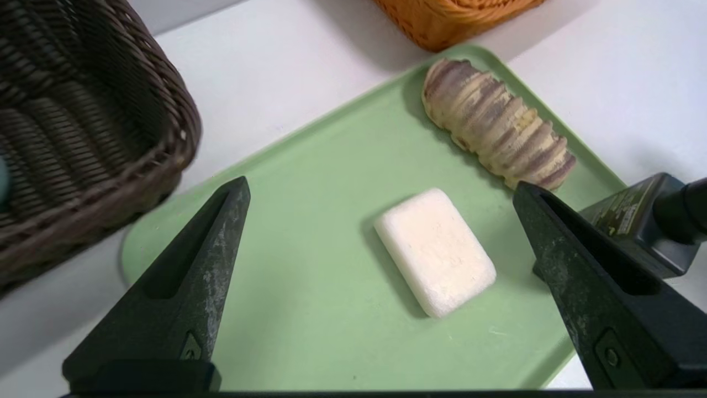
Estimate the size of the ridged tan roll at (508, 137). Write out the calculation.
Physical size ≈ 14.6 cm
Edge pixels: (428, 72), (563, 181)
Size in pixels = √((563 − 428)² + (181 − 72)²) = 174 px
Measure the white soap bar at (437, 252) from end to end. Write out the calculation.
Physical size ≈ 8.4 cm
Edge pixels: (406, 201), (467, 301)
Size in pixels = √((467 − 406)² + (301 − 201)²) = 117 px
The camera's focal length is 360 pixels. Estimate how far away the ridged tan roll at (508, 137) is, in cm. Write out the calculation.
Depth = focal length × physical size ÷ size in pixels = 360 × 14.6 ÷ 174 = 30.2 cm
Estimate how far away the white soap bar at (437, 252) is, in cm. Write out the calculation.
Depth = focal length × physical size ÷ size in pixels = 360 × 8.4 ÷ 117 = 25.8 cm
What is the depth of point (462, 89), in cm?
30.1
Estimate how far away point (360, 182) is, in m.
0.30
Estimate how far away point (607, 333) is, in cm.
7.7
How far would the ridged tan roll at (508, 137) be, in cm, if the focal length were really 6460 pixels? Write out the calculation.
Depth = focal length × physical size ÷ size in pixels = 6460 × 14.6 ÷ 174 = 542.0 cm
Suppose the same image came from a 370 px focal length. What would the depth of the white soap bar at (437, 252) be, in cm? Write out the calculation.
Depth = focal length × physical size ÷ size in pixels = 370 × 8.4 ÷ 117 = 26.6 cm
